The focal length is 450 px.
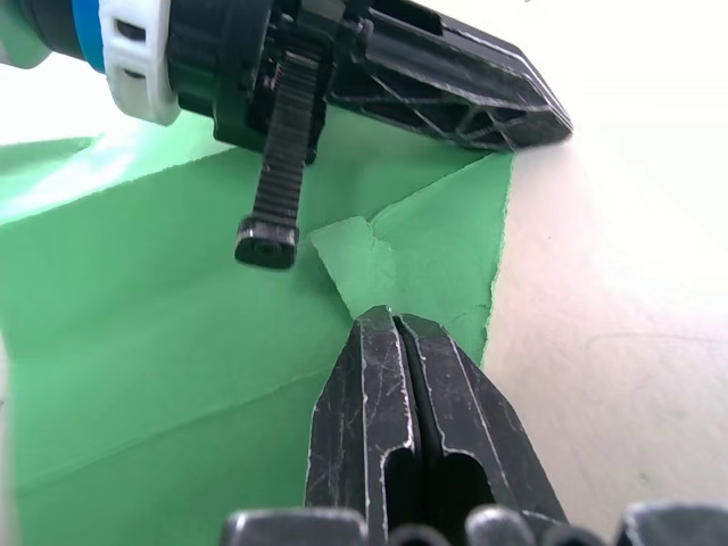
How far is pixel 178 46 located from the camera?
0.100 meters

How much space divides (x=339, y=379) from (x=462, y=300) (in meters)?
0.049

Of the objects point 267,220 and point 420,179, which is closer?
point 267,220

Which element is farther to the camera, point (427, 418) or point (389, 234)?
point (389, 234)

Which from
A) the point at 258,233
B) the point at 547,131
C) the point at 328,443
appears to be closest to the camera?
the point at 328,443

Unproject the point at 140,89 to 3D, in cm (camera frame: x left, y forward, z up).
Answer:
(5.5, 10.9, 4.5)

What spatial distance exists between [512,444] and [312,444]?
1.10 inches

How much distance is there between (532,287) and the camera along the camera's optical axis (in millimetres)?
112

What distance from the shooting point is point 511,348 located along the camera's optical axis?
0.104m

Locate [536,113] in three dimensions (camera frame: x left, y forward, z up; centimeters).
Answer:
(-4.7, 12.2, 4.3)

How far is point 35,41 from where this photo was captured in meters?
0.110

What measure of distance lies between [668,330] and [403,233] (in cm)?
6.7

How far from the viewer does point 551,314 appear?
107mm

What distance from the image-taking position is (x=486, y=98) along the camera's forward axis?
0.117 metres

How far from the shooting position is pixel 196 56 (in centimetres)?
10.1

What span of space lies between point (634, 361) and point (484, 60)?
81 millimetres

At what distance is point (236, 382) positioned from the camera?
0.355ft

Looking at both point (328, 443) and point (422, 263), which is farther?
point (422, 263)

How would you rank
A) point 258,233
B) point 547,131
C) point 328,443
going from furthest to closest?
point 547,131
point 258,233
point 328,443

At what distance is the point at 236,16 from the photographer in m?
0.098

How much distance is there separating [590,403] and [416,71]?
0.089m

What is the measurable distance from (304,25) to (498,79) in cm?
5.2

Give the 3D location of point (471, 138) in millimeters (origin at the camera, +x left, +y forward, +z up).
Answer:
(-31, 127, 38)
